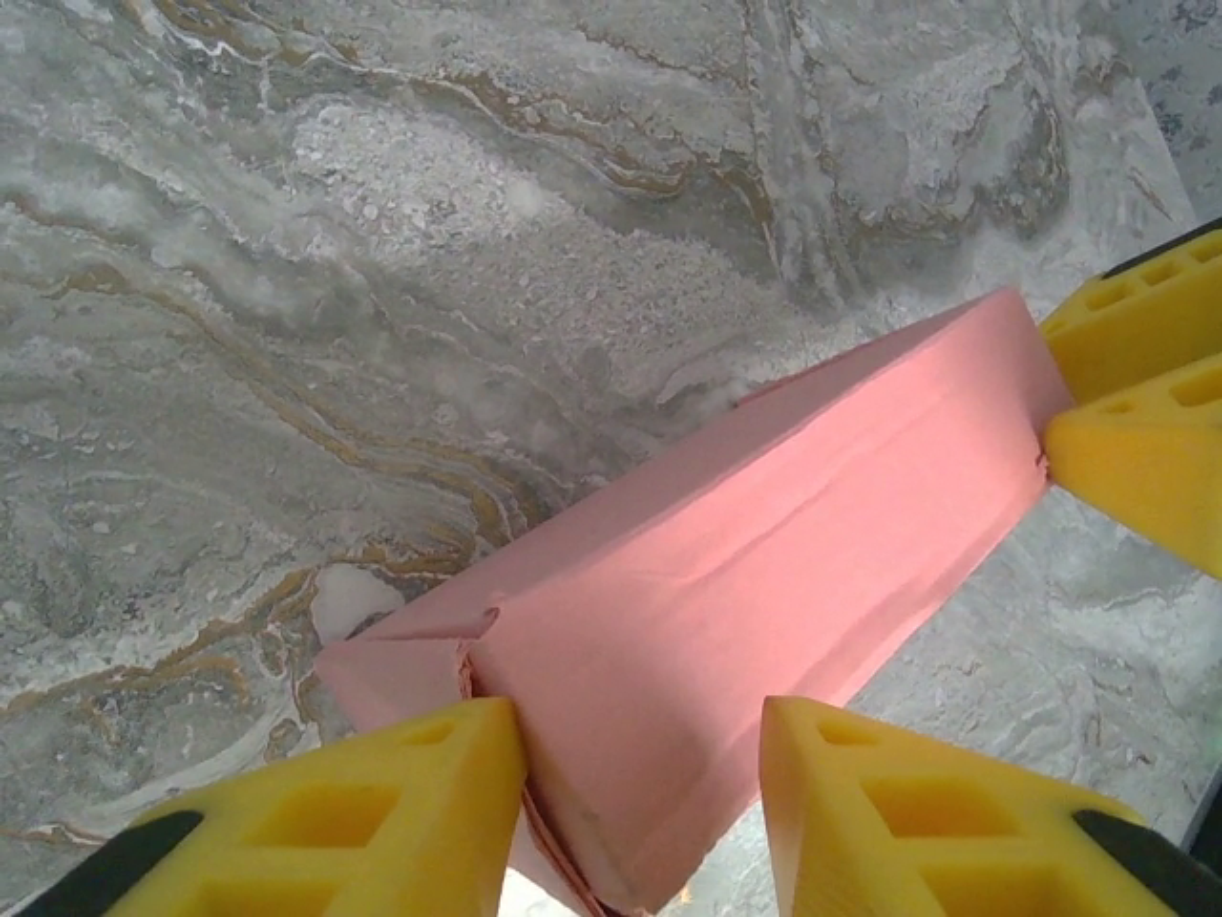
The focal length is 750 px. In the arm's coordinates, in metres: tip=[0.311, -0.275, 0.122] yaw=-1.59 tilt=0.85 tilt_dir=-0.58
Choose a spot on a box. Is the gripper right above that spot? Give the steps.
Box: at (764, 574)
Going straight down, the gripper lands at: (619, 739)
Offset right in the image ≈ 0.026 m
Offset up in the image ≈ 0.022 m
Image right, in the arm's axes = (cos(yaw), sin(yaw)) = (cos(-1.59), sin(-1.59)) = (-0.019, -1.000)
Image up, in the arm's axes = (-sin(yaw), cos(yaw)) = (1.000, -0.019)
Move = offset right × image right + offset up × image up = 0.026 × (-0.019, -1.000) + 0.022 × (1.000, -0.019) = (0.022, -0.026) m
New position = tip + move = (0.311, -0.275) + (0.022, -0.026) = (0.333, -0.301) m
Length of the move = √(0.022² + (-0.026)²) = 0.034 m
Lined up (within 0.02 m)? 0.034 ≥ 0.02, so no
